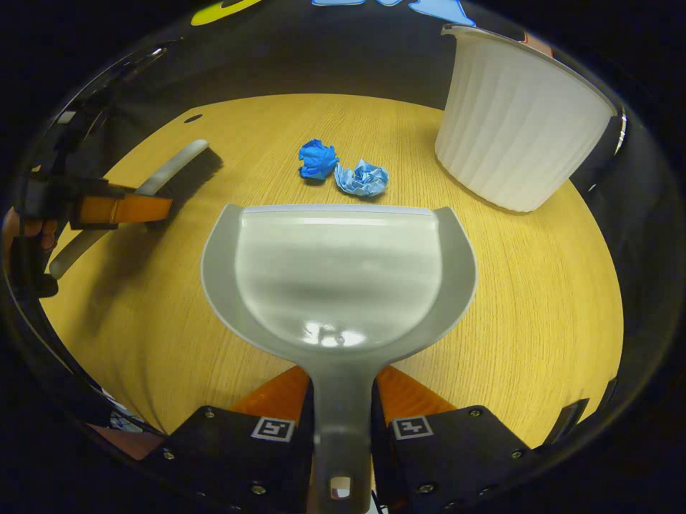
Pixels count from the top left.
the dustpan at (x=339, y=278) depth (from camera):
6.8 in
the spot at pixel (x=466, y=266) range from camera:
5.9 in
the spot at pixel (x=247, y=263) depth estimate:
7.0 in
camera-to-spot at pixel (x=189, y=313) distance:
7.0 in
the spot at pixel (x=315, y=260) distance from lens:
7.1 in
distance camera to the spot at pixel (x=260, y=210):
7.7 in
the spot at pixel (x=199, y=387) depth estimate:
5.6 in
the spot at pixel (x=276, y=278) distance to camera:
6.8 in
